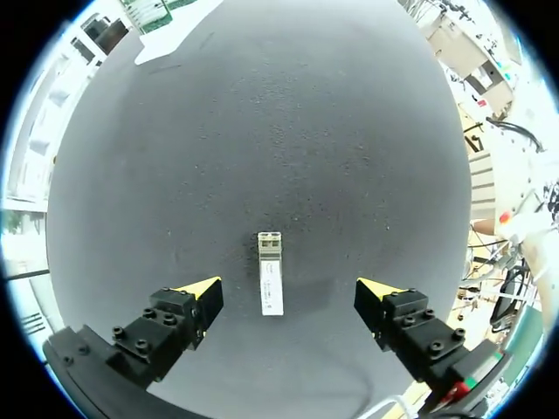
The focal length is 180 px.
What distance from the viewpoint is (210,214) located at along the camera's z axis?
11.6 cm

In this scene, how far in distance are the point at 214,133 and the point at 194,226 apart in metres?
0.07

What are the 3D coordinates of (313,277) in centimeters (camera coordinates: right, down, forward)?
(1.7, 4.2, 11.6)

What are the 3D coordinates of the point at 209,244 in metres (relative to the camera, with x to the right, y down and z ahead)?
(-0.053, 0.021, 0.115)

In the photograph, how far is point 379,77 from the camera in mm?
130

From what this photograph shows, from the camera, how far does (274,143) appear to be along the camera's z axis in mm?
121

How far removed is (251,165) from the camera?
12.0cm

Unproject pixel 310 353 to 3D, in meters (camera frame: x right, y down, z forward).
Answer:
(0.017, 0.108, 0.111)

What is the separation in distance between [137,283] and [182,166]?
10.7 cm

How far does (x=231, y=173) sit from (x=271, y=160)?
0.03 meters

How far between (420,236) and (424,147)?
8.2 cm

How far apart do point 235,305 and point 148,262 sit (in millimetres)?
78

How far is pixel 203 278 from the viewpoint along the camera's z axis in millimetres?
113

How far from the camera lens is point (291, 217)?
118 millimetres

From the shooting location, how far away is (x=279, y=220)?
118mm

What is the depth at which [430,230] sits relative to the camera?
0.12 metres

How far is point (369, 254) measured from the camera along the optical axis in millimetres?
118

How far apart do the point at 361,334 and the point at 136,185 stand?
221 mm
